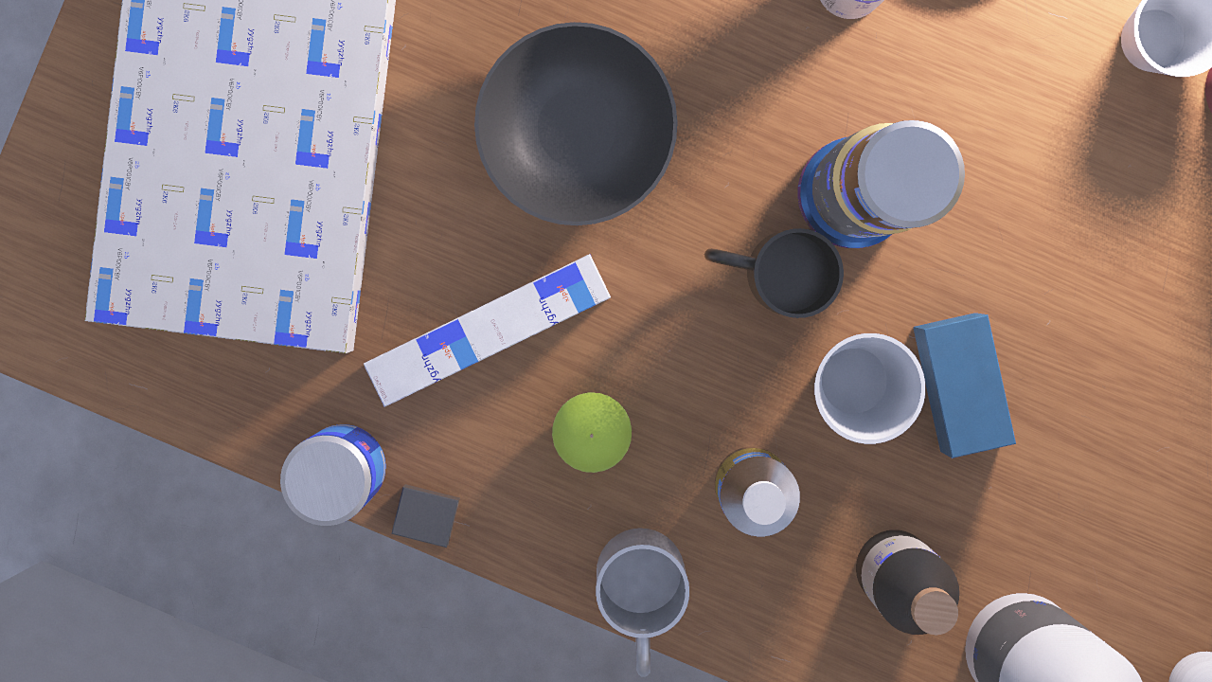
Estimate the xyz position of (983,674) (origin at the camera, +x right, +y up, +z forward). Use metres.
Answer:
(0.281, -0.248, 1.732)

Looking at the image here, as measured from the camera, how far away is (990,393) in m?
1.748

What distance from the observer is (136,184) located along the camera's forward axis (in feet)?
5.741

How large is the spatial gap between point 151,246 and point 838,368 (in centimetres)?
53.4

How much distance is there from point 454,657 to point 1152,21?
1295 millimetres

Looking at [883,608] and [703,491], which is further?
[703,491]

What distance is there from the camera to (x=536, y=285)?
1.762 m

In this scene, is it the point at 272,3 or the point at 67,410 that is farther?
the point at 67,410

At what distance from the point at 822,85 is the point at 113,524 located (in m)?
1.281

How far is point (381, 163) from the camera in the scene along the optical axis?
5.920ft

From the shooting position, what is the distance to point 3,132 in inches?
107.81

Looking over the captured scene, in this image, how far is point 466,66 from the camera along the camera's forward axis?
1.802m

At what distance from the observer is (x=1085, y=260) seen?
1.807 meters

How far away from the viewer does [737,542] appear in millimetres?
1815

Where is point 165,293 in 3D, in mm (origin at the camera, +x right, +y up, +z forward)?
(-332, 36, 1753)

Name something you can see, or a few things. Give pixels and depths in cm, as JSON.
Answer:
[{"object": "block", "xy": [964, 385], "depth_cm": 174.8}, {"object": "can", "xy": [332, 475], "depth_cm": 169.0}]

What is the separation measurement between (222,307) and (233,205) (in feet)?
0.254

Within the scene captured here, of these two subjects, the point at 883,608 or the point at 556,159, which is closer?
the point at 883,608
